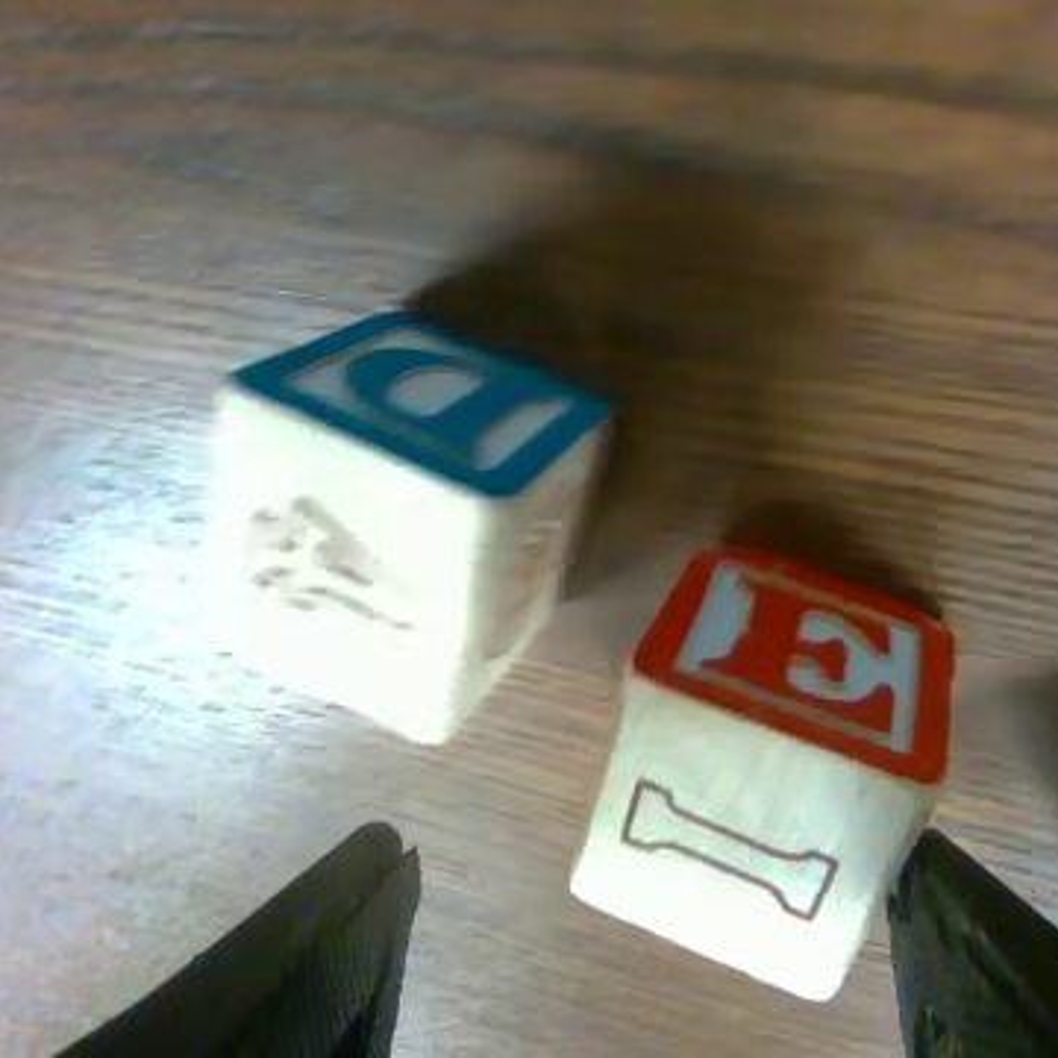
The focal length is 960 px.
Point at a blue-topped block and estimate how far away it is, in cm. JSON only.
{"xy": [407, 515], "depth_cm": 8.6}
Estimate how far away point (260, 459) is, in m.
0.088
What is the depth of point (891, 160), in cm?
9.0
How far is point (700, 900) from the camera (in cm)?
9.3
